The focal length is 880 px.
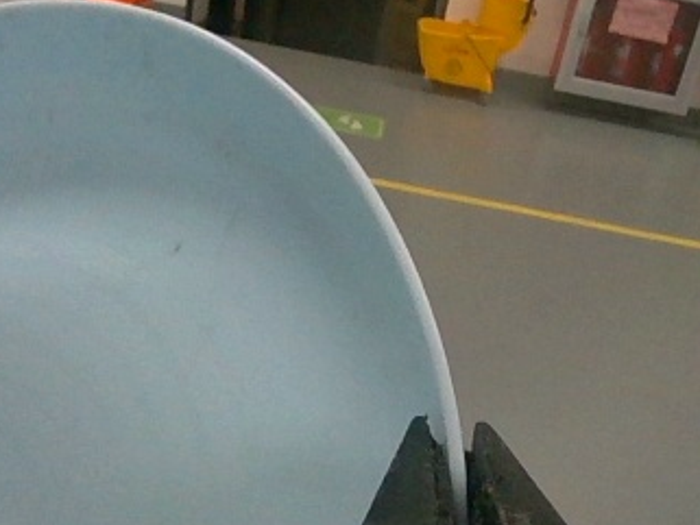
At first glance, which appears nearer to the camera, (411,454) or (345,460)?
(411,454)

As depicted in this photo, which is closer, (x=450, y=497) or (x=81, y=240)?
(x=450, y=497)

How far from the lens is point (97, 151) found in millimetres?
151

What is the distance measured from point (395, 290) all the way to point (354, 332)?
1.3 centimetres

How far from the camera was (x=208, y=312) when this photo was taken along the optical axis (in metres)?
0.136

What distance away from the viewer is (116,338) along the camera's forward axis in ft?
0.461

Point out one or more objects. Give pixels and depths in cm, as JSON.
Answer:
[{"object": "blue tray", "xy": [25, 406], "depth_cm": 14.1}]

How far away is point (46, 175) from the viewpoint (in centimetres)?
15.5

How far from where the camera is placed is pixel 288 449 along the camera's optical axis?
0.122 meters

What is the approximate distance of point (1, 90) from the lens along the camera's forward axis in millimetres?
153

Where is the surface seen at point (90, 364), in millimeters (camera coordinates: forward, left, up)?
(140, 41, -16)

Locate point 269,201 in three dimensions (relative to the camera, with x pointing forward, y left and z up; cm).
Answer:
(13.3, 1.2, 0.9)

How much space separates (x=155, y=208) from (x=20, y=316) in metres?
0.030

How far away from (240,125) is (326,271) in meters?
0.027

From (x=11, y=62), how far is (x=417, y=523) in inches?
4.43

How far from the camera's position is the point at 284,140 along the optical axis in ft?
0.420

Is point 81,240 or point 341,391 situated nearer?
point 341,391

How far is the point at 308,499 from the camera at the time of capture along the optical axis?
118mm
